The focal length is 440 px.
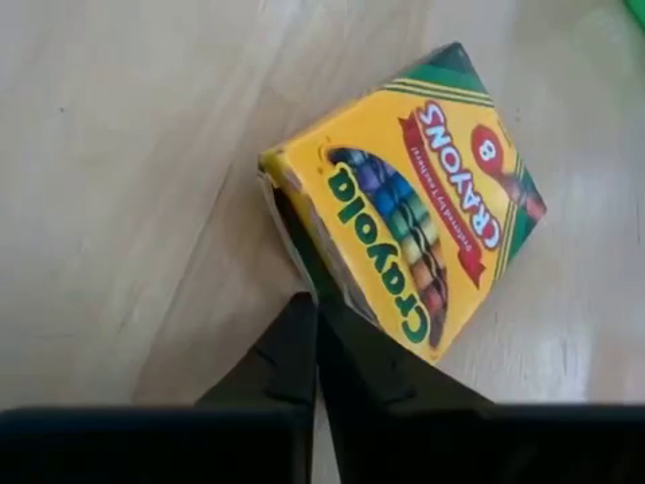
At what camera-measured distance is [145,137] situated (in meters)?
0.090

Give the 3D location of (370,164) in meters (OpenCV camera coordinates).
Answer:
(0.011, -0.018, 0.106)

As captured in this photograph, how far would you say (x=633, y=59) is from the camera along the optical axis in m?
0.270

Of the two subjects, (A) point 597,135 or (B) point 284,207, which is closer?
(B) point 284,207

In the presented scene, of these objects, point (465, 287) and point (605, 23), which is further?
point (605, 23)

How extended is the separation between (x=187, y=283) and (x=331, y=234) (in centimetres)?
3.2

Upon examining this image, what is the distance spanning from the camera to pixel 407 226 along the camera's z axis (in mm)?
110

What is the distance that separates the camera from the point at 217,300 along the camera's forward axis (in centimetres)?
9.3

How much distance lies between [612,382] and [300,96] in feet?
0.541

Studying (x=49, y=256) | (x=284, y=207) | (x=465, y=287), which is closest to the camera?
(x=49, y=256)

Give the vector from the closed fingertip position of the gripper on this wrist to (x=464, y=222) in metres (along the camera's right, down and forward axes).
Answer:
(0.039, -0.023, 0.015)

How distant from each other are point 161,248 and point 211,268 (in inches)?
0.46

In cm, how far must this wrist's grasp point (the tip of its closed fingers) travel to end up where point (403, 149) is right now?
4.7

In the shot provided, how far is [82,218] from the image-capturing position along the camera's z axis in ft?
0.261

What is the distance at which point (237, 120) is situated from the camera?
0.104 meters

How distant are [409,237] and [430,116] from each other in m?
0.038

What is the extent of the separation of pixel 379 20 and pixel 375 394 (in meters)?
0.122

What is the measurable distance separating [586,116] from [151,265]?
0.709 ft

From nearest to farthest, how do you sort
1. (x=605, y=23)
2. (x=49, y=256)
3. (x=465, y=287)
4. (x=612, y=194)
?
1. (x=49, y=256)
2. (x=465, y=287)
3. (x=612, y=194)
4. (x=605, y=23)

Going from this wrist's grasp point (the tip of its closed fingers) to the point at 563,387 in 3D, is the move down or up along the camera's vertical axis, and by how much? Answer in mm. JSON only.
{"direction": "down", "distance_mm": 34}

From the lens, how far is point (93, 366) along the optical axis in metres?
0.076

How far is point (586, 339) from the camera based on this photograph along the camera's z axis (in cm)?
17.8

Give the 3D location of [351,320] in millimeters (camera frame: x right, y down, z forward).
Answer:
(6, 16, 90)

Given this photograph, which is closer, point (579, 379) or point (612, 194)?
point (579, 379)

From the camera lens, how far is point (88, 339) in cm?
7.7

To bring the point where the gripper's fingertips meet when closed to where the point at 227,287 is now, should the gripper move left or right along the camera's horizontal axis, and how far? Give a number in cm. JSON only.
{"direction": "left", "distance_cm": 2.0}

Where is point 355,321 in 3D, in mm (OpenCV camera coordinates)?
(6, 16, 89)
